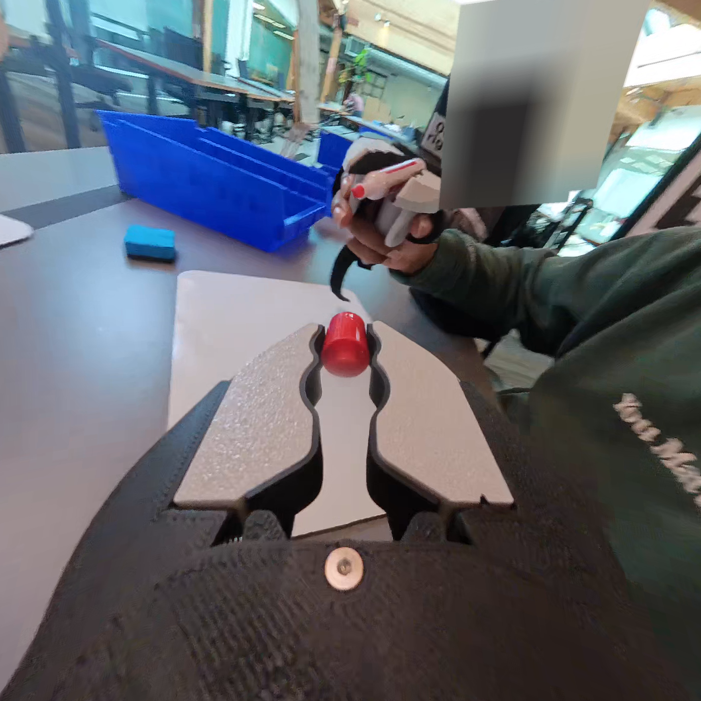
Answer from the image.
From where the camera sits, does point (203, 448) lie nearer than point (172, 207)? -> yes
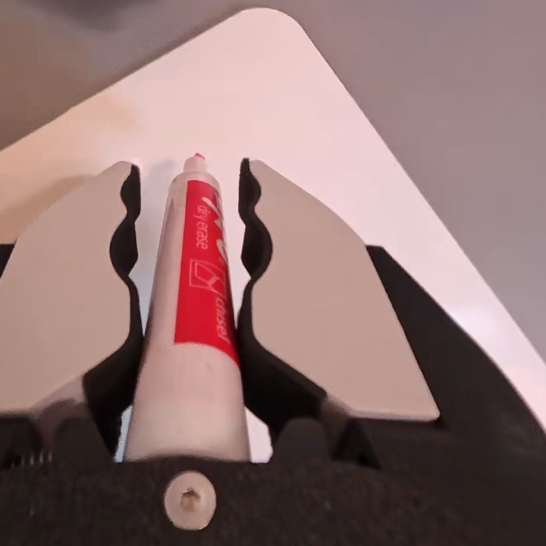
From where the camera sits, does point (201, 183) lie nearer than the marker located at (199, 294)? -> no
